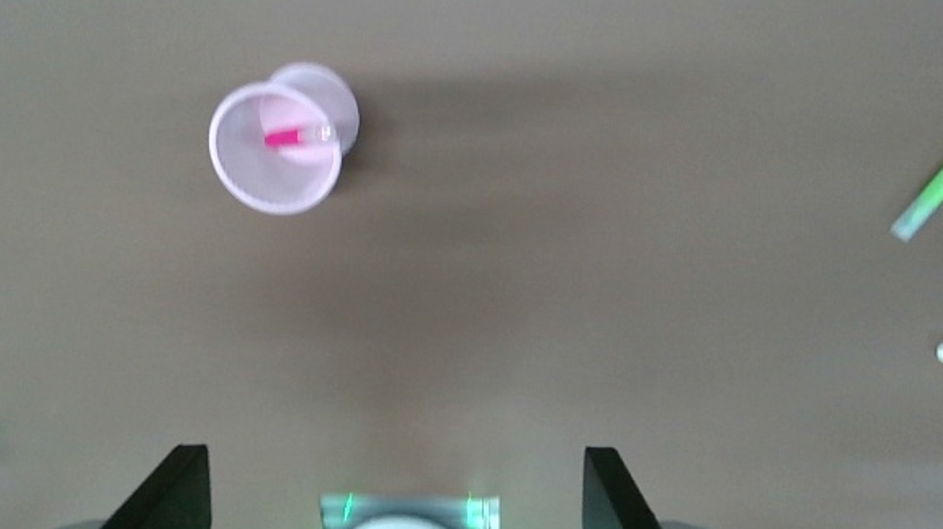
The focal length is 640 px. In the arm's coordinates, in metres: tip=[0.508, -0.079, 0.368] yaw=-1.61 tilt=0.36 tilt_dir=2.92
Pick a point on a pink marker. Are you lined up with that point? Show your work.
Pink marker: pixel (291, 139)
Going straight down, the gripper lands at: (456, 94)
Offset right in the picture ~ -0.135 m
Offset up in the picture ~ -0.034 m
Picture right, in the arm's axes = (cos(yaw), sin(yaw)) = (cos(-1.61), sin(-1.61)) = (-0.039, -0.999)
Picture up, in the arm's axes = (-sin(yaw), cos(yaw)) = (0.999, -0.039)
Move = offset right * picture right + offset up * picture up = -0.135 * (-0.039, -0.999) + (-0.034) * (0.999, -0.039) = (-0.029, 0.136) m
Goal = tip + move = (0.508, -0.079) + (-0.029, 0.136) = (0.479, 0.057) m
Length of the move = sqrt((-0.029)**2 + 0.136**2) = 0.139 m
Lined up (within 0.02 m)? 0.139 >= 0.02, so no
